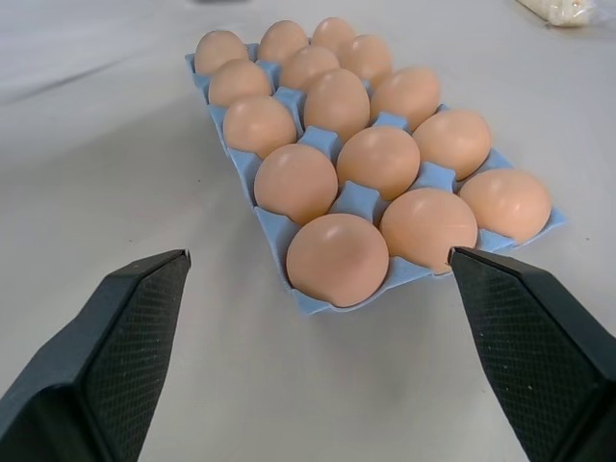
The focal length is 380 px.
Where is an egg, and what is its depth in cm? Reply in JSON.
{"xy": [337, 255], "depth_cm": 15.5}
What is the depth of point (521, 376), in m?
0.072
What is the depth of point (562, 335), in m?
0.062
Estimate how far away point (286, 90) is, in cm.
24.9
